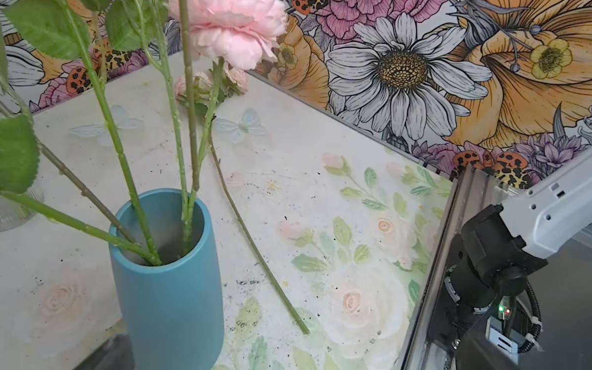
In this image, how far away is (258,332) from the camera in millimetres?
428

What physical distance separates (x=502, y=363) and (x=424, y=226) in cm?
54.2

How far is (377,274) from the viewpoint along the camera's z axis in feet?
1.68

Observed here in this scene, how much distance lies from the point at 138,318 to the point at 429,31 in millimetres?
648

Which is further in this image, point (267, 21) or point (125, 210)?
point (125, 210)

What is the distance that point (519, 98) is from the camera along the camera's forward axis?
61.4 cm

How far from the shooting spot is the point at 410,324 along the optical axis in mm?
471

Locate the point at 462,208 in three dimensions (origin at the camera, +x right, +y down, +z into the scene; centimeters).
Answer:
(31.7, 4.0, 63.8)

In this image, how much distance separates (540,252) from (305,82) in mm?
613

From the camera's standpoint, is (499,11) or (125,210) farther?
(499,11)

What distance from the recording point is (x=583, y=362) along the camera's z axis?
0.48 m

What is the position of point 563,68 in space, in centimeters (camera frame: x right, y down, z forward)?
(45.7, -18.7, 55.6)

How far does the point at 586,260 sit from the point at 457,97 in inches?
14.15

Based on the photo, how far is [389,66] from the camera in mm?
711

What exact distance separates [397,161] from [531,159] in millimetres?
259

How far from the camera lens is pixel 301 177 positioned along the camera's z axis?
2.027 ft

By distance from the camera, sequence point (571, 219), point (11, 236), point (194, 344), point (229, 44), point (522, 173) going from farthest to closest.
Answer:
1. point (522, 173)
2. point (11, 236)
3. point (571, 219)
4. point (194, 344)
5. point (229, 44)

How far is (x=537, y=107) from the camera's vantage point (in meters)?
0.61

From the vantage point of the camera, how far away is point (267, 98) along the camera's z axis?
0.76 m

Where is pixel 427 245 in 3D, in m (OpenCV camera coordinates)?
(0.220, 0.094, 0.566)

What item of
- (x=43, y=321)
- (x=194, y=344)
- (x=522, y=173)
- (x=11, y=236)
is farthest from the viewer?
(x=522, y=173)

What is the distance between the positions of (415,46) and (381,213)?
1.075 ft

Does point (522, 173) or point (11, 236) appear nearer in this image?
point (11, 236)
